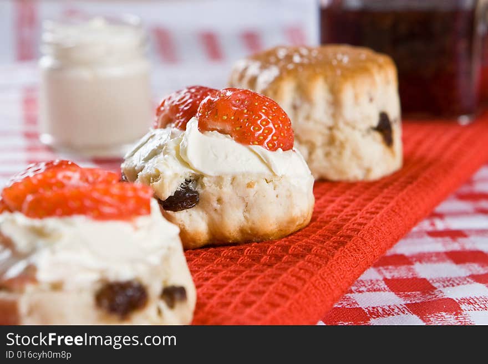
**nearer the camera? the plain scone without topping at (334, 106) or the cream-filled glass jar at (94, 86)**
the plain scone without topping

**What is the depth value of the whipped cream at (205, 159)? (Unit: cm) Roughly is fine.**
around 37 centimeters

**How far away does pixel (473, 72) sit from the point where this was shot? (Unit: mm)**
around 563 millimeters

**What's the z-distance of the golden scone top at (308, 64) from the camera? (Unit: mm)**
around 455 millimeters

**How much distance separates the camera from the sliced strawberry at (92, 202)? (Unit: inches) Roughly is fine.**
around 13 inches

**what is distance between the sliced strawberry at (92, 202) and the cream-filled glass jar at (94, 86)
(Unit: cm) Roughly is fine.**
around 22 centimeters

